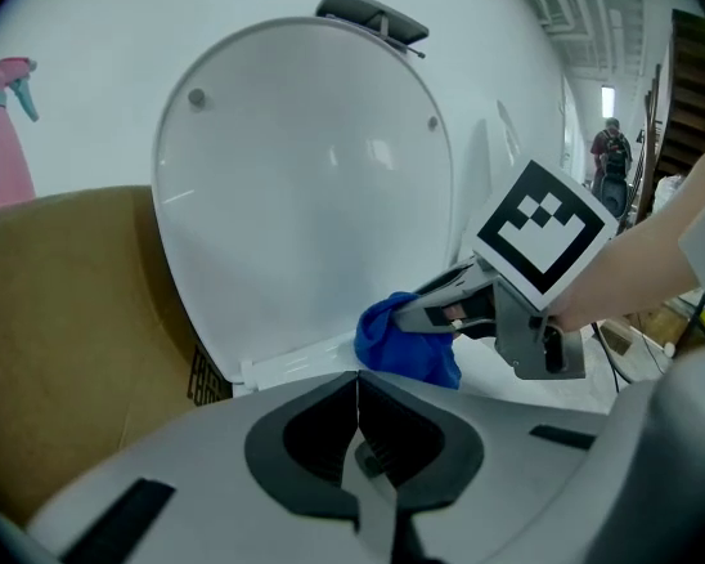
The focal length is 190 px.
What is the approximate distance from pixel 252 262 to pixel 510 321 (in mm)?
220

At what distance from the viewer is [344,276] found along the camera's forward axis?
9.42 inches

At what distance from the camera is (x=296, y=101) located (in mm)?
144

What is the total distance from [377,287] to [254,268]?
16.1cm

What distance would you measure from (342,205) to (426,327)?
15.3cm

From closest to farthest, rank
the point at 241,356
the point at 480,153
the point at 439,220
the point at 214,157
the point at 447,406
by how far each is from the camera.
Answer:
the point at 447,406
the point at 214,157
the point at 241,356
the point at 439,220
the point at 480,153

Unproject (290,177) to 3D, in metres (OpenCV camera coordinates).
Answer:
(-0.062, -0.102, 0.171)

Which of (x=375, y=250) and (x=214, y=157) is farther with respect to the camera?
(x=375, y=250)

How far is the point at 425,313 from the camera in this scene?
15.8 cm

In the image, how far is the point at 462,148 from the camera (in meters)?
0.591

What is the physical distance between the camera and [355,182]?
202 mm

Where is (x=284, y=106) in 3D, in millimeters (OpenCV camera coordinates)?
(-66, -168, 142)

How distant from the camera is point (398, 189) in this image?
0.748 feet

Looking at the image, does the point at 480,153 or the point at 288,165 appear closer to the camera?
the point at 288,165

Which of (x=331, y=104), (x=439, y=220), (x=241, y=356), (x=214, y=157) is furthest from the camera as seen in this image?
(x=439, y=220)

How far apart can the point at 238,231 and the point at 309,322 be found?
0.135 meters

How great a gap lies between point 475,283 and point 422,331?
2.84 inches

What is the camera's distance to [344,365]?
241 mm

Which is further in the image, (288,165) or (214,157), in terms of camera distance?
(288,165)

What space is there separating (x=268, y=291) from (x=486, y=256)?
199 millimetres

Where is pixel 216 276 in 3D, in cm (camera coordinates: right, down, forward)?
(-13.3, -0.5, 16.9)

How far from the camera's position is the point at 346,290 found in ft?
0.816

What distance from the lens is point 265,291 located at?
201mm
